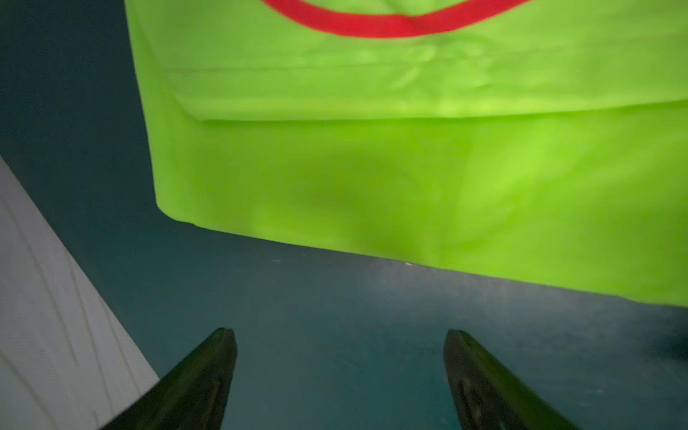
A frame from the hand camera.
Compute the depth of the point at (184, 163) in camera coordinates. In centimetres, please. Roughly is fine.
Its depth is about 11cm.

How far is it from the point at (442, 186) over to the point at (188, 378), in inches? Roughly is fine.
The distance is about 4in.

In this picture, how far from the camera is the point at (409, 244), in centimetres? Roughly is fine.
Close to 10cm.

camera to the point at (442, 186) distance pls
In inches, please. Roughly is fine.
4in, roughly.

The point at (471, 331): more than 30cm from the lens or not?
no

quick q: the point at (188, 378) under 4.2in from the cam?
yes

